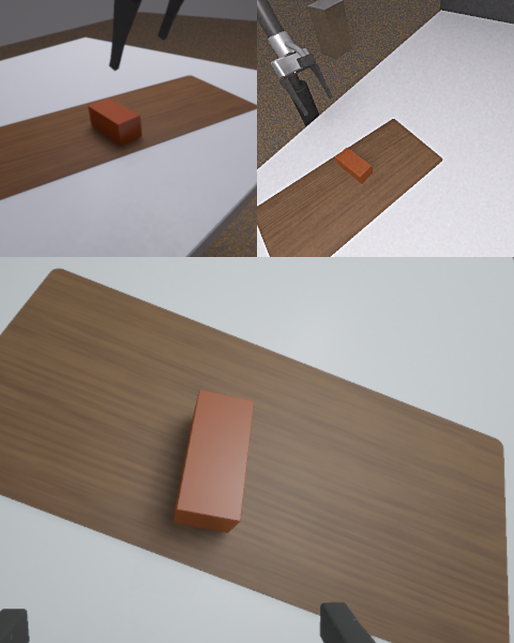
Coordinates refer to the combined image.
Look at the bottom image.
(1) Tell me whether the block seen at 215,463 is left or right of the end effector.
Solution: Right
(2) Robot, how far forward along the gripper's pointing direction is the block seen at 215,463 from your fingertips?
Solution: 18.3 centimeters
